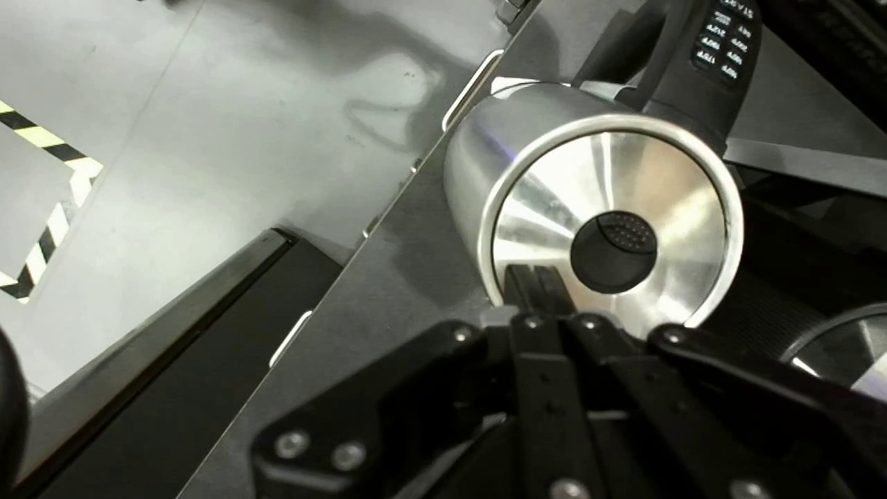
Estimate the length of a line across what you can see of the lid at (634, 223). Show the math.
True size: about 10.7 cm
Edge pixels: (513, 181), (738, 259)
Apparent size = sqrt((738 - 513)^2 + (259 - 181)^2) = 238 px
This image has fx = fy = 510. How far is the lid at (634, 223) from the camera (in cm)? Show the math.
Depth = focal length * true size / apparent size = 510 * 10.7 / 238 = 22.9 cm
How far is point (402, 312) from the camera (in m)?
0.479
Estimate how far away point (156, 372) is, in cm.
67.8
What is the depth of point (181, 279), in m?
1.420
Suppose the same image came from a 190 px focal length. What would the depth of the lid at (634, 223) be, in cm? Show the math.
Depth = focal length * true size / apparent size = 190 * 10.7 / 238 = 8.5 cm
